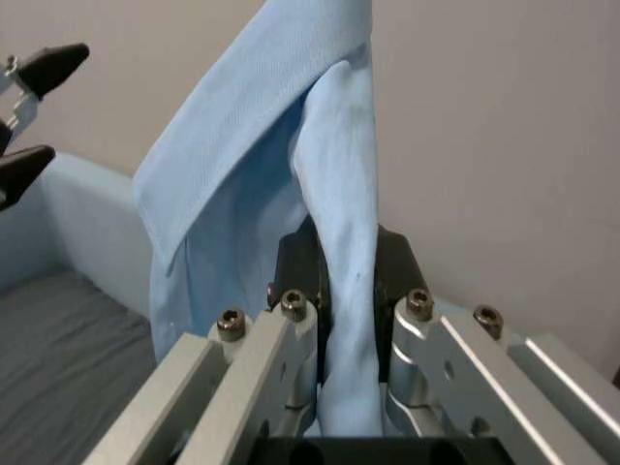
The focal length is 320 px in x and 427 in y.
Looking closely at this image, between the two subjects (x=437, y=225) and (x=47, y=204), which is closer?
(x=437, y=225)

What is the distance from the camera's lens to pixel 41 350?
107.6 centimetres

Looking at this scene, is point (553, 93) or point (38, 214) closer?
point (553, 93)

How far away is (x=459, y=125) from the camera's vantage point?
572 millimetres

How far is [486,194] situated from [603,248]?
0.624 ft

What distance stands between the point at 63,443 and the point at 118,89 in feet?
2.56

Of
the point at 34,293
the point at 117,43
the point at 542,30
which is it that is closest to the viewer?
the point at 542,30

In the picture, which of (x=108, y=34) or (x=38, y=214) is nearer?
(x=108, y=34)

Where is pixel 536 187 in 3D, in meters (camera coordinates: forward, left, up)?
(0.542, -0.403, 0.061)

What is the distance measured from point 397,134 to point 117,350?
3.412 feet

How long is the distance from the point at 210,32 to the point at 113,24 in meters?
0.37

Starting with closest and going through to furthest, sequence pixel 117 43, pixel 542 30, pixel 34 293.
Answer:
pixel 542 30, pixel 117 43, pixel 34 293

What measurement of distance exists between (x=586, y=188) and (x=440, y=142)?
0.24 m

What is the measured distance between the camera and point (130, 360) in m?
1.03

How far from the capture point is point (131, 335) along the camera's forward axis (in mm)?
1111

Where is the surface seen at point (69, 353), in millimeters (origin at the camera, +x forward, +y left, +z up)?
(1060, 809, -305)

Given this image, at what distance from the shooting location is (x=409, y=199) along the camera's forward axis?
649 millimetres

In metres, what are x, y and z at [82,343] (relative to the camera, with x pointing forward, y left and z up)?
(1.093, 0.786, -0.288)

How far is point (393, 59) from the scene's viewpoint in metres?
0.59

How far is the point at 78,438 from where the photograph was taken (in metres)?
0.84

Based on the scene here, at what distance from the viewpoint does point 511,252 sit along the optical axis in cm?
58.5

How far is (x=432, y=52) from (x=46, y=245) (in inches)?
66.67

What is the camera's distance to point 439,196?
0.62m
